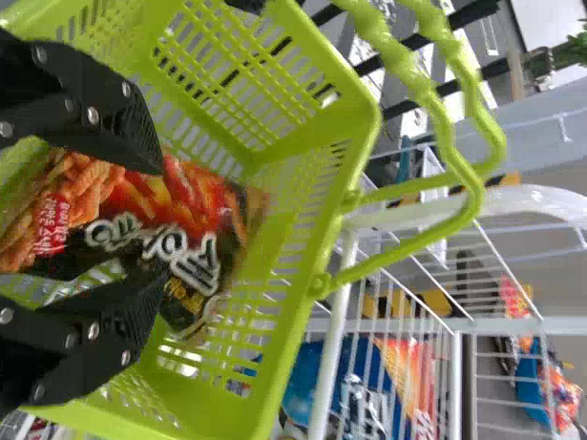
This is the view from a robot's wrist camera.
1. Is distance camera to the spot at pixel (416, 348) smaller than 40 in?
Yep.
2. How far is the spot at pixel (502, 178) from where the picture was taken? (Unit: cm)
187.3
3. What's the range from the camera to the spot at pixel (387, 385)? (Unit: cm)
40.5
